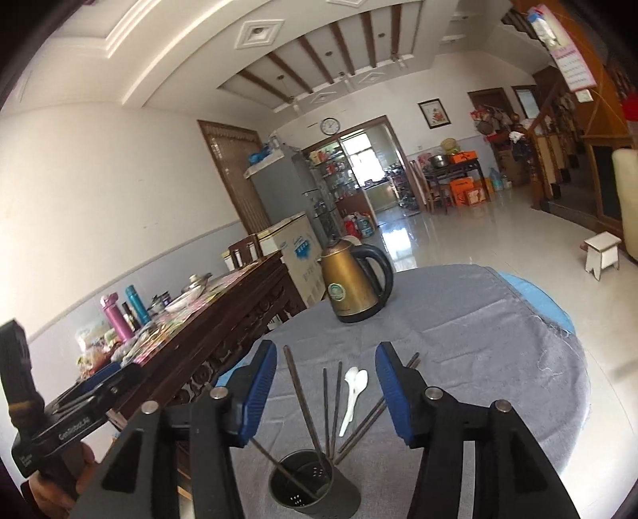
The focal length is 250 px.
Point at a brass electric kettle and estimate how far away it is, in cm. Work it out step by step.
Pixel: (355, 292)
Endpoints: (349, 241), (369, 316)
Size in the image = sqrt((369 - 349)**2 + (316 - 241)**2) = 78 px
True size ~ 21.1 cm
Depth = focal length * true size / size in the image = 250 * 21.1 / 78 = 67.6 cm
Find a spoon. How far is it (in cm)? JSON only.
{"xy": [362, 377], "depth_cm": 45.3}
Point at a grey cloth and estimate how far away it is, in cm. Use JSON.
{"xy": [483, 345], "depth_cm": 37.5}
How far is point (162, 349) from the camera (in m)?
0.508
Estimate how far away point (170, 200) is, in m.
1.766
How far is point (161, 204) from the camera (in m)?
1.663
